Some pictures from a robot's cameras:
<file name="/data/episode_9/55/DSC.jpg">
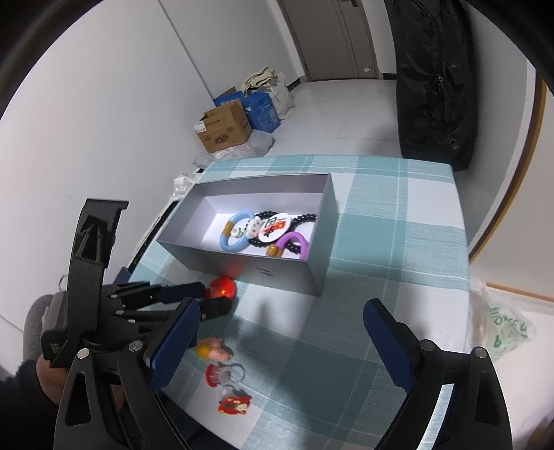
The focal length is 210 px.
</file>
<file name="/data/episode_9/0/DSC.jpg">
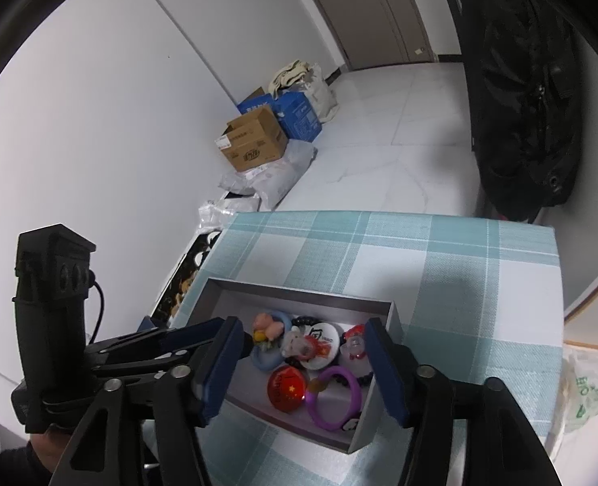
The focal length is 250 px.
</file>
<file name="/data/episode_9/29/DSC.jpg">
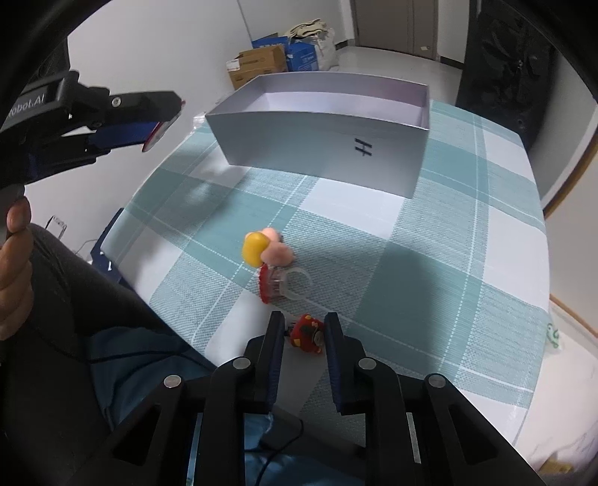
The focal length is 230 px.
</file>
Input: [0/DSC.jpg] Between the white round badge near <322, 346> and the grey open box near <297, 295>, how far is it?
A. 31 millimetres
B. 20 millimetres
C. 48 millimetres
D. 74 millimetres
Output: C.
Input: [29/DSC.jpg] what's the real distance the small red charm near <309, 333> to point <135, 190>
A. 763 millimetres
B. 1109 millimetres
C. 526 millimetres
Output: B.
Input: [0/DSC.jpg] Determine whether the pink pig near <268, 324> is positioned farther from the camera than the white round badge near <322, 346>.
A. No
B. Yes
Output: B.
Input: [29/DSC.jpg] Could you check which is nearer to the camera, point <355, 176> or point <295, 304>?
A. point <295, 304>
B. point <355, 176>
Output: A.
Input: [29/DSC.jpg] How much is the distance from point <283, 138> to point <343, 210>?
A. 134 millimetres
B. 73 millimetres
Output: B.
